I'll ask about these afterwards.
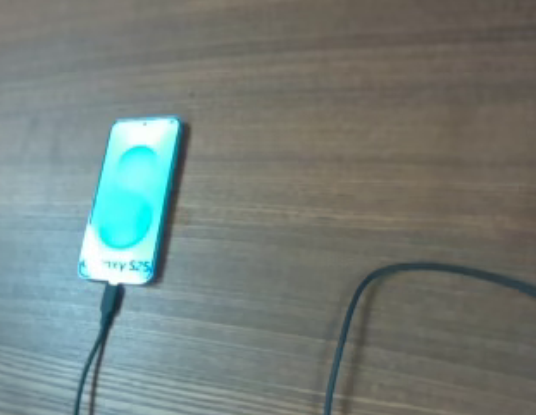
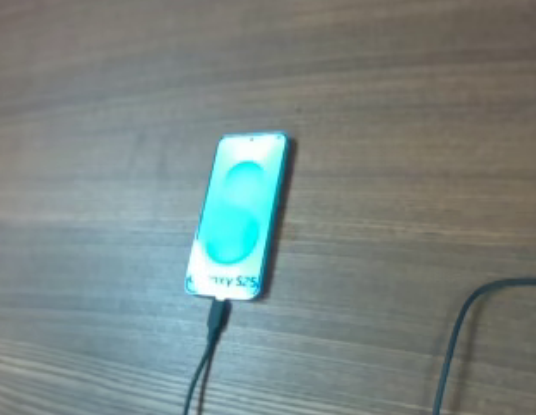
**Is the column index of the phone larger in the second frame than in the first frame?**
yes

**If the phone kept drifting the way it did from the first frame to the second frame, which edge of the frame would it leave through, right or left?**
right

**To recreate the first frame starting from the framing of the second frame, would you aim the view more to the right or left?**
right

